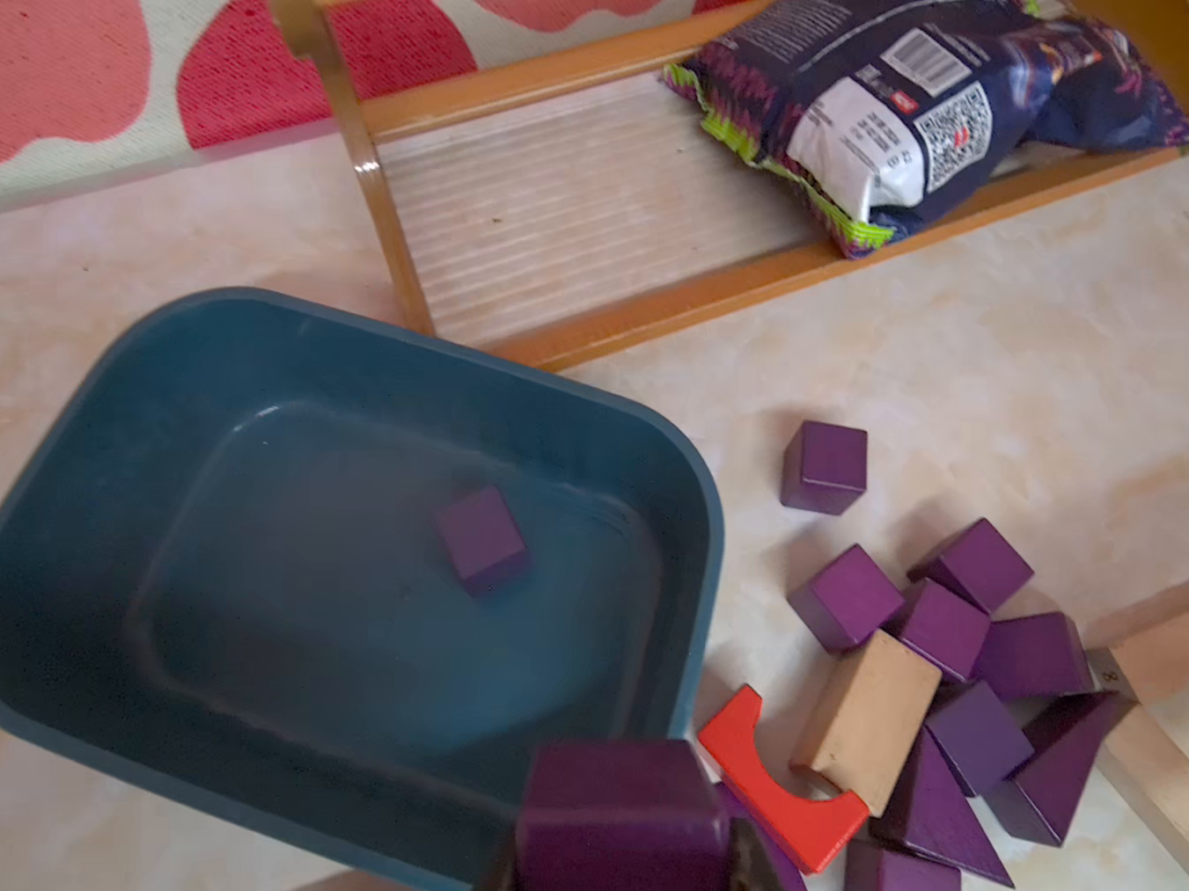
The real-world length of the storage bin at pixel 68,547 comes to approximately 24.4 cm.
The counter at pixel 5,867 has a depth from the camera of 22.5 cm.
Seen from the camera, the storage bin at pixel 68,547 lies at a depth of 22.3 cm.
